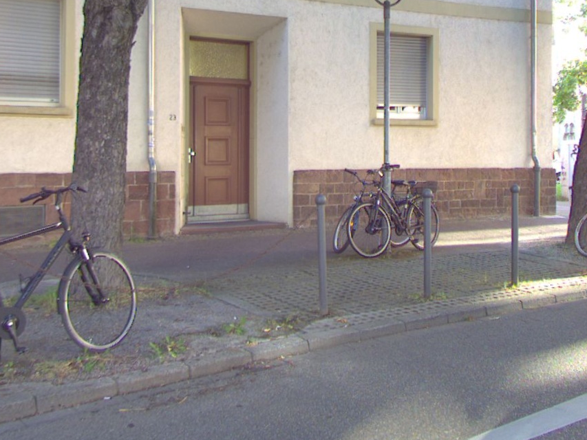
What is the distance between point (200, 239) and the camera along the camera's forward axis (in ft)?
32.7

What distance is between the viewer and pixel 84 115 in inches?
240

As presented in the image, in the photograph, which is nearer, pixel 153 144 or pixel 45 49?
pixel 45 49

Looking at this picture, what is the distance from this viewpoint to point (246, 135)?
11.8m

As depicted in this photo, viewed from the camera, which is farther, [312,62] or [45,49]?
[312,62]

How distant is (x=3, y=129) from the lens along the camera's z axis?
8954 mm

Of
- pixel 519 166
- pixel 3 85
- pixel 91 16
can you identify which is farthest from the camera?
pixel 519 166

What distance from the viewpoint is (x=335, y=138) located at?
38.7ft

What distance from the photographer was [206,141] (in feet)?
37.4

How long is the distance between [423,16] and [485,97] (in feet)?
6.56

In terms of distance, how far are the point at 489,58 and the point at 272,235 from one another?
5850 mm

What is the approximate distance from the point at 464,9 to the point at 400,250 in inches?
229

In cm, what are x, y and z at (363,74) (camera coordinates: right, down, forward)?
(124, -248, 1198)

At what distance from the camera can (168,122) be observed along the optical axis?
10270mm

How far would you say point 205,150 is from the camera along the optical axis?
1144 cm

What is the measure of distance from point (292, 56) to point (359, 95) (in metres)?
1.46

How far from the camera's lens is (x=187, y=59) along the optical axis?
10.9m

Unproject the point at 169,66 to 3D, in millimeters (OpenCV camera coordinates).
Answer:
(-1890, -2250, 10220)

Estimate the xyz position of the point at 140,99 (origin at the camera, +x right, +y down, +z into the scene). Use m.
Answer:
(-2.28, -1.72, 10.01)

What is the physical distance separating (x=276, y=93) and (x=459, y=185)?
3.99m

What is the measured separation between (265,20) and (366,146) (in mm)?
2805

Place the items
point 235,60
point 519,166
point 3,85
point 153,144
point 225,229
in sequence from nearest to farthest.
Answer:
point 3,85, point 153,144, point 225,229, point 235,60, point 519,166

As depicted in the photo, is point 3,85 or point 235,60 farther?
point 235,60
